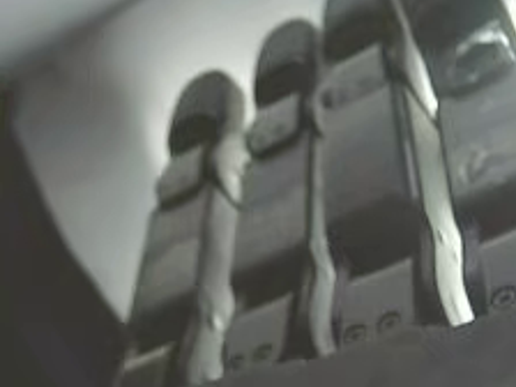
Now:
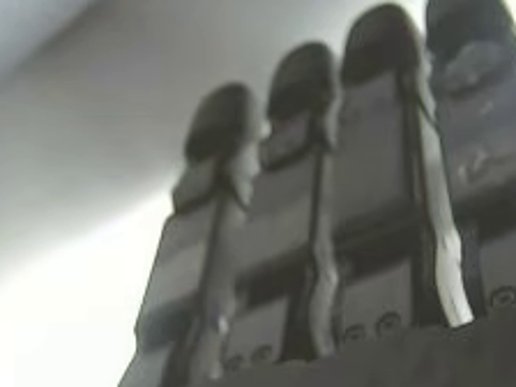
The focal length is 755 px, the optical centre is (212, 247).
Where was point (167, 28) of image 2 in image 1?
out of view
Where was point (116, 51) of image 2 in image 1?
out of view
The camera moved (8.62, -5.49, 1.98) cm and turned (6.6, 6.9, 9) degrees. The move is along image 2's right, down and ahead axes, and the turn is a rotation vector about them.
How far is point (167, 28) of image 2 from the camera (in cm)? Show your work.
Same point in image 1: out of view, so can't triangulate
Depth ≈ 35.2 cm
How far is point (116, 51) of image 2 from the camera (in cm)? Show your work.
Same point in image 1: out of view, so can't triangulate
Depth ≈ 36.5 cm
